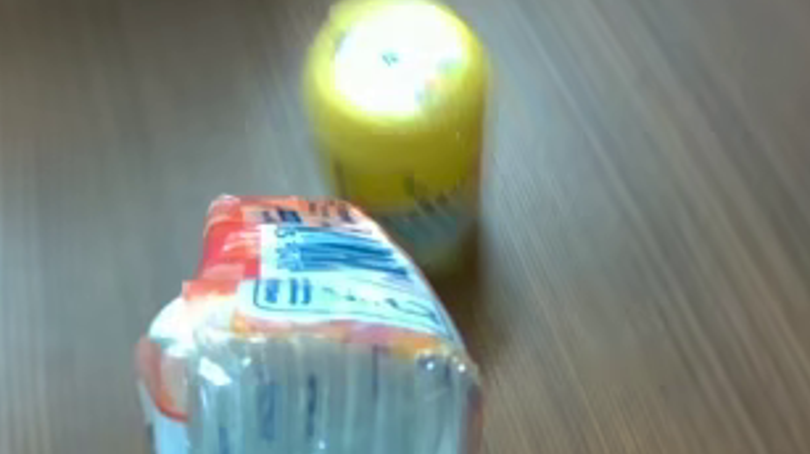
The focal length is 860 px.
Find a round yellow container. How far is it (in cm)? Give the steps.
Pixel: (397, 62)
Edge pixels: (313, 122), (481, 136)
Span in the image = √((481 - 313)² + (136 - 122)²) = 169 px
Real span ≈ 5.1 cm
Depth = focal length × real span / span in the image = 860 × 5.1 / 169 = 26.0 cm
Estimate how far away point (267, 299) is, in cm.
7.3
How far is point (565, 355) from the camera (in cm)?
30.4
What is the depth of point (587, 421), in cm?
29.2
